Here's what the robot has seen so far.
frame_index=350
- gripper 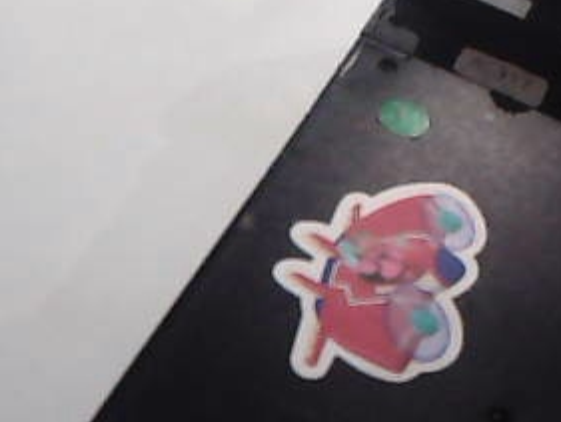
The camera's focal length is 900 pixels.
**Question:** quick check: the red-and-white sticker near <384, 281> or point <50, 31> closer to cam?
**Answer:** the red-and-white sticker near <384, 281>

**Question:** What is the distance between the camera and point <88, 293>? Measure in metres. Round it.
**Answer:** 0.18 meters

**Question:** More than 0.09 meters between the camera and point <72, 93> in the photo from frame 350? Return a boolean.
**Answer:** true

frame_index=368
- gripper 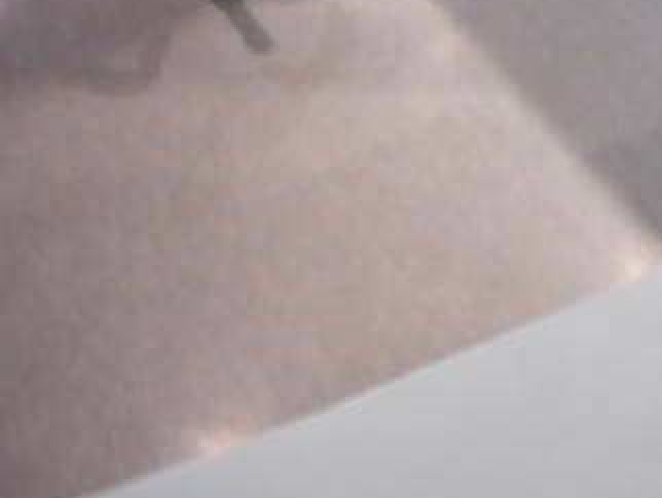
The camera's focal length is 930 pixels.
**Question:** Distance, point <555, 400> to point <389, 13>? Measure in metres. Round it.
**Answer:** 1.29 meters

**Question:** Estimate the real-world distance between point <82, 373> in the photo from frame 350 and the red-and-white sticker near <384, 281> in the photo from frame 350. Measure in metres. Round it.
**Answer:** 0.06 meters

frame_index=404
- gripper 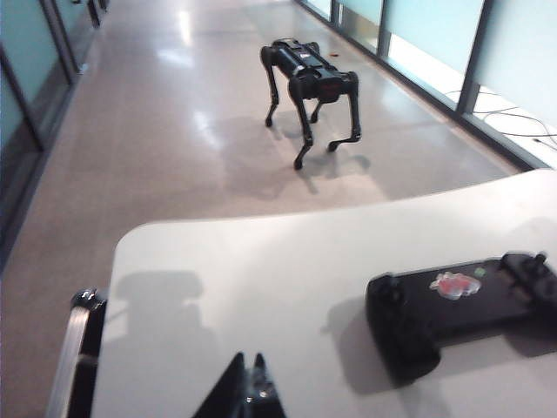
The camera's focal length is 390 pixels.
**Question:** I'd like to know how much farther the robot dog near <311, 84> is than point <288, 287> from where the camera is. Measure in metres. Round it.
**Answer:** 1.24 meters

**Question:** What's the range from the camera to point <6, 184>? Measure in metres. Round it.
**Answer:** 1.64 meters

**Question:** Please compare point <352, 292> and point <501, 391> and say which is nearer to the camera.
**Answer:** point <501, 391>

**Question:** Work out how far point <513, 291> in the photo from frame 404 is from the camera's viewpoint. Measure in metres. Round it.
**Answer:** 0.42 meters

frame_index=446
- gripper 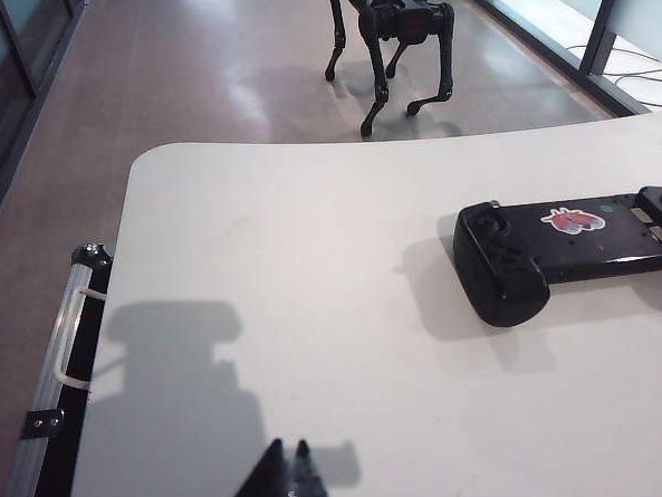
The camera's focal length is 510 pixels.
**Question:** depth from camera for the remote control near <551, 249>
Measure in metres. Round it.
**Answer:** 0.39 meters

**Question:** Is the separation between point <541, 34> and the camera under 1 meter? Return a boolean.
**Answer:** false

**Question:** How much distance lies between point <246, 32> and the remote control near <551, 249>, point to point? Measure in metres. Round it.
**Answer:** 2.62 meters

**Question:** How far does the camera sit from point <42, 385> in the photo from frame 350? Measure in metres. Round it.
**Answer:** 0.16 meters

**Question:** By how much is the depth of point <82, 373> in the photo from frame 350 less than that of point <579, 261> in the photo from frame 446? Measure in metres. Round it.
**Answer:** 0.22 meters

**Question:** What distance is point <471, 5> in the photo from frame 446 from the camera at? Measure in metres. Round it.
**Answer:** 3.05 meters

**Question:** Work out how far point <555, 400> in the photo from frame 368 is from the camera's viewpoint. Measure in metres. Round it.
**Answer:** 0.31 meters

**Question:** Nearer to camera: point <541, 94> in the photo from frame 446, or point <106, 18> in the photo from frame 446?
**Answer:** point <541, 94> in the photo from frame 446

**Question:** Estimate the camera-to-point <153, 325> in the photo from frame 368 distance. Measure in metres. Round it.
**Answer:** 1.16 meters

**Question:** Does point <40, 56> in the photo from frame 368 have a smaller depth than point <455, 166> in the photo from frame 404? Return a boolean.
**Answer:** true

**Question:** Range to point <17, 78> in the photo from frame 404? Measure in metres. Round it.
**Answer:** 1.89 meters

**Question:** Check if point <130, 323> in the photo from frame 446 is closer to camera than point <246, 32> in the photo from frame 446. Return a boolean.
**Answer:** true

